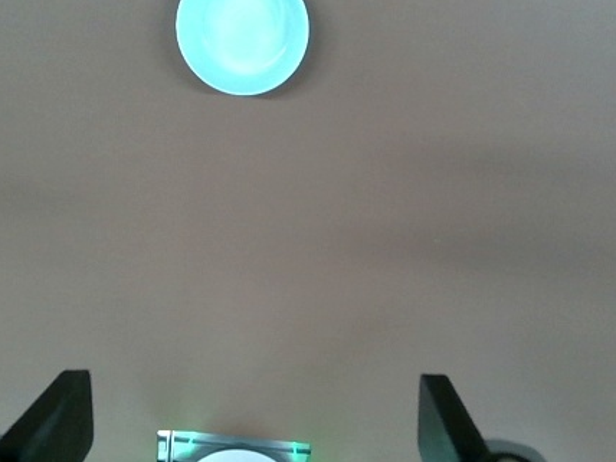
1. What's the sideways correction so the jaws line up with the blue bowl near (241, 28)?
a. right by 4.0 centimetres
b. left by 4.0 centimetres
b
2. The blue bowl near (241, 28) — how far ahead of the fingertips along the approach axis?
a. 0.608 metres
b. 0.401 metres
b
